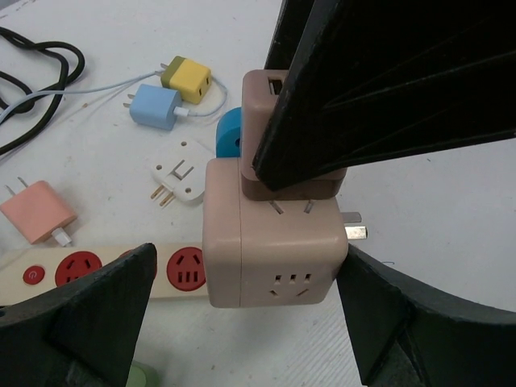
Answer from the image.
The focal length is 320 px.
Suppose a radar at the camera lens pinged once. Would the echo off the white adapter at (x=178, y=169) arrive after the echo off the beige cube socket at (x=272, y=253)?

Yes

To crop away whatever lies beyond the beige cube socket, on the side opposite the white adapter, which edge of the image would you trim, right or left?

Right

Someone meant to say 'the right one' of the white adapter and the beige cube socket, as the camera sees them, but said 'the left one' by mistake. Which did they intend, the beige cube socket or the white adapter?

The beige cube socket

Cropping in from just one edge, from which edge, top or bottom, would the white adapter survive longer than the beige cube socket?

Bottom

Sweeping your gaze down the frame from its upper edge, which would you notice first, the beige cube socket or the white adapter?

The white adapter

